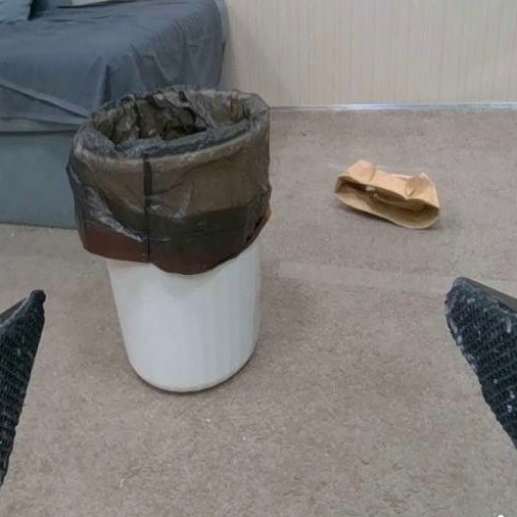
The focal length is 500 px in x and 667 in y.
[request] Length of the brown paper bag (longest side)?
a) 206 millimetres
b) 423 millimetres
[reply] a
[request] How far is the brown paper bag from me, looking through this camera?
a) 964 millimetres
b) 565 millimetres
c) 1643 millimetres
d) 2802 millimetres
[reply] a
